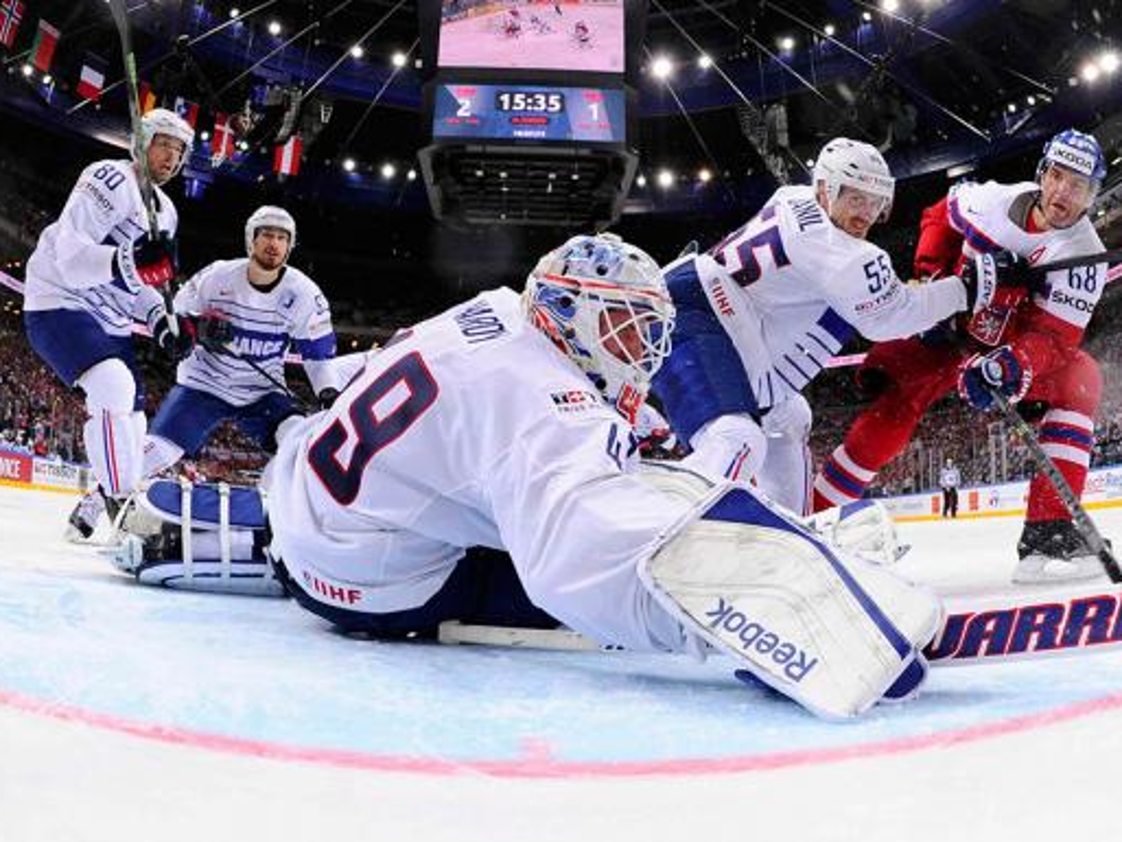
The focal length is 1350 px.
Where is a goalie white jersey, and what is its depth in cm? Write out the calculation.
Pixel: (471, 477)
Endpoints: (287, 438), (676, 521)
Size in the image = √((676 - 287)² + (521 - 438)²) = 398 px
True size ≈ 62.8 cm
Distance from the camera = focal length × true size / size in the image = 1350 × 62.8 / 398 = 213.0 cm
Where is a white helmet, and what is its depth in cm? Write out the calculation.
Pixel: (589, 305)
Endpoints: (565, 243), (646, 399)
Size in the image = √((646 - 565)² + (399 - 243)²) = 176 px
True size ≈ 28.1 cm
Distance from the camera = focal length × true size / size in the image = 1350 × 28.1 / 176 = 215.5 cm
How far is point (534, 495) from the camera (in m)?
1.906
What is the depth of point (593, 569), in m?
1.838
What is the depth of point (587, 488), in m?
1.868
